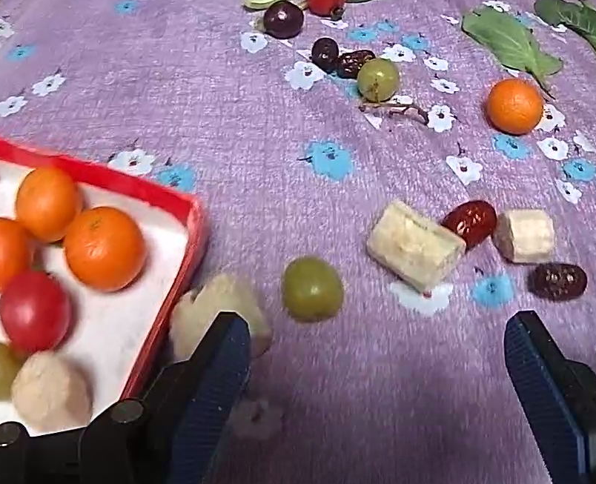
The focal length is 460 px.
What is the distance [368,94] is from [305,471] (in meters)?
0.206

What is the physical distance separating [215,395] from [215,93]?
0.213 m

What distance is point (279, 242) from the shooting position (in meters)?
0.211

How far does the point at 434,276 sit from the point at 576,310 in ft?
0.265

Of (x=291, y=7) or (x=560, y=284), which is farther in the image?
(x=291, y=7)

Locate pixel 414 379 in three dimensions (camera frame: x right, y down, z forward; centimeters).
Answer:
(4.5, 5.6, 17.3)

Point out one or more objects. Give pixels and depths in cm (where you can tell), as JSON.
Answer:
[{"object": "pale rough stalk chunk", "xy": [222, 307]}, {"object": "red-rimmed white tray", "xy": [130, 312], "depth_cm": 18.4}]

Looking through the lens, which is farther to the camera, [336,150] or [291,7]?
[291,7]

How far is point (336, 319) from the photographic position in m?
0.189

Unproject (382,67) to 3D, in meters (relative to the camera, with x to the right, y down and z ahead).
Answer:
(0.048, -0.104, 0.255)

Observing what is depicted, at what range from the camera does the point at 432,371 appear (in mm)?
174

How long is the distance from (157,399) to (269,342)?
87 millimetres

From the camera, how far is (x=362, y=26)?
32.3 centimetres

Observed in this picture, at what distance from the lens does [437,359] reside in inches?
7.00

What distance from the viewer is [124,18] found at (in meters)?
0.324

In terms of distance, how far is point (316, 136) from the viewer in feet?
0.824

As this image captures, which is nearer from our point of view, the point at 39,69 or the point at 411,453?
the point at 411,453

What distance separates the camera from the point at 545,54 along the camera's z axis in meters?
0.315
